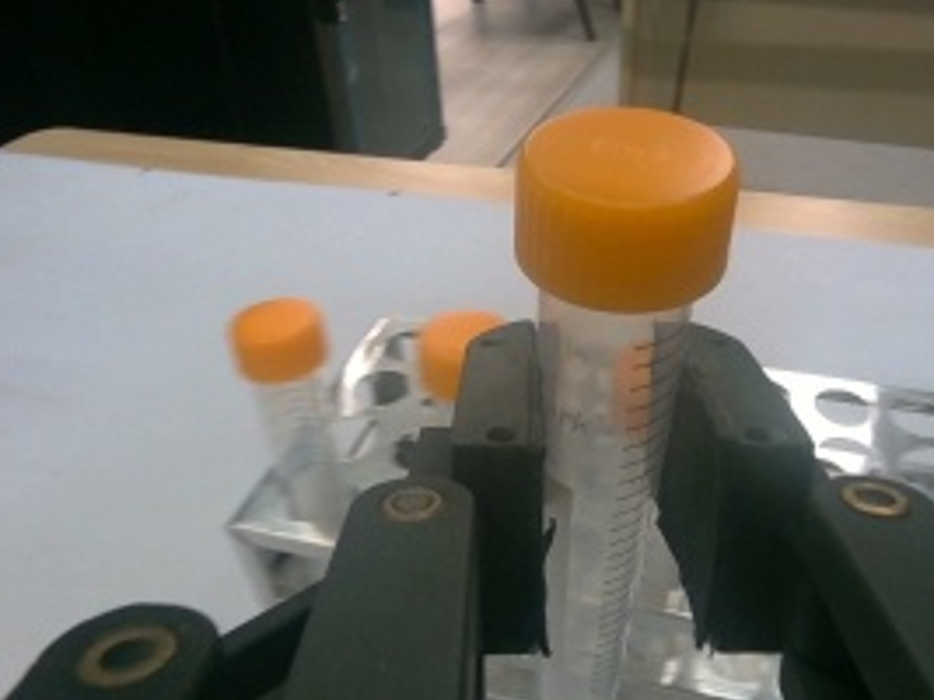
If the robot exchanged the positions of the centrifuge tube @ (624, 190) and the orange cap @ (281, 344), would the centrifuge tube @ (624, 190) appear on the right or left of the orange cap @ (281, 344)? Left.
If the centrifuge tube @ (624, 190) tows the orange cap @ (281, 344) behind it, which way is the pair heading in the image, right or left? Right.
